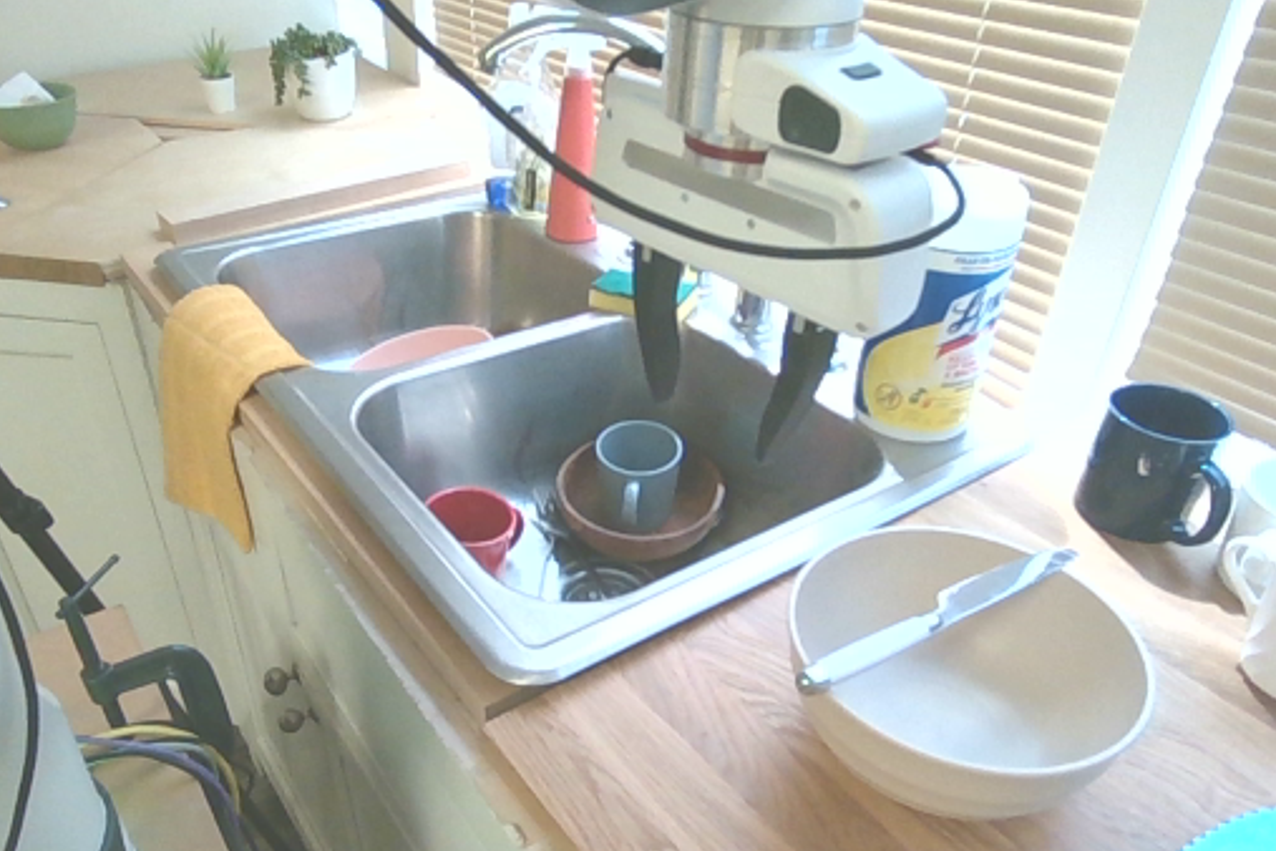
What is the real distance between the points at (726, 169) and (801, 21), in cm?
8.0
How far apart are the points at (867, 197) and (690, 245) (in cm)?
11.4
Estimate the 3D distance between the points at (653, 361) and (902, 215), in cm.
18.8
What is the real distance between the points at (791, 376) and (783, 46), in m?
0.152
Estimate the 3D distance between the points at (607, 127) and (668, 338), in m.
0.117
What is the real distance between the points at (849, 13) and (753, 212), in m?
0.089
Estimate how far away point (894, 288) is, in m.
0.417
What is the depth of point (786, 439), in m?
0.512
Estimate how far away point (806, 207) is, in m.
0.438
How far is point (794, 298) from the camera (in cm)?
45.9
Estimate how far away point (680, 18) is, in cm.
42.0
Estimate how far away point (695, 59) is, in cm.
42.0
